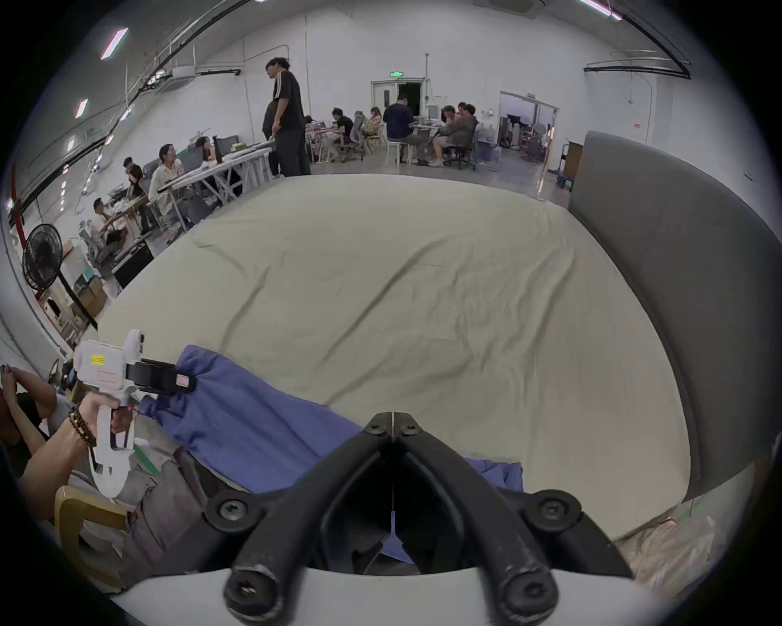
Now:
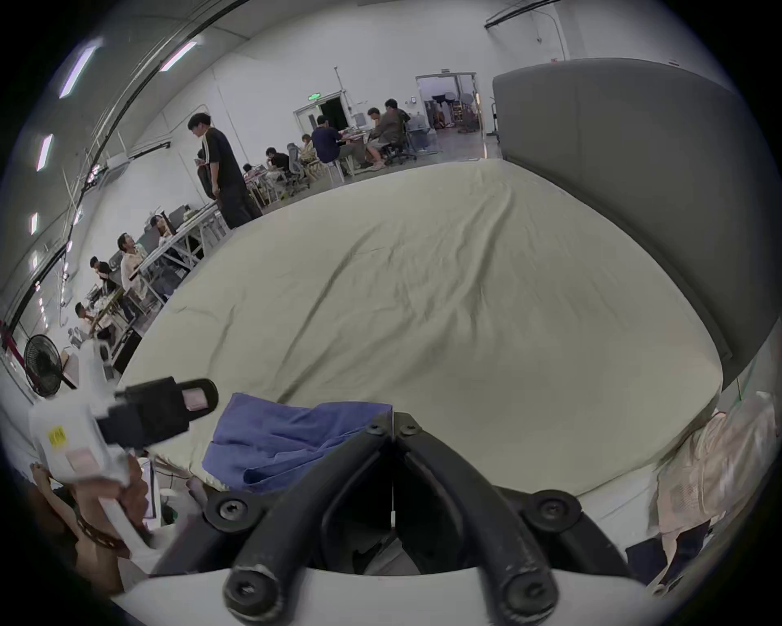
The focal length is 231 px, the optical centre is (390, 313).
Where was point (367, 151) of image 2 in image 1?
[430, 144]
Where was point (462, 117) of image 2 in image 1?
[529, 144]
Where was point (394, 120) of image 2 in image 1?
[468, 126]
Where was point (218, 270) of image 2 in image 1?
[256, 218]
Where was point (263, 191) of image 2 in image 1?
[316, 147]
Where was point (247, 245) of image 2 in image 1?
[293, 201]
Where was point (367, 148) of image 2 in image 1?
[432, 143]
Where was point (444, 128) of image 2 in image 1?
[509, 148]
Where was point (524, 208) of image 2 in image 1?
[583, 277]
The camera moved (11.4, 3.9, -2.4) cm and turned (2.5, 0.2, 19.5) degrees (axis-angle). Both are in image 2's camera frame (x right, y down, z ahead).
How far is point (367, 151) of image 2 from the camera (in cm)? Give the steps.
Match in image 1: (430, 144)
Lens distortion: too large to triangulate
Depth by eye ≈ 351.8 cm
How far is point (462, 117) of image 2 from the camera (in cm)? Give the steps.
Match in image 1: (529, 144)
Lens distortion: too large to triangulate
Depth by eye ≈ 498.5 cm
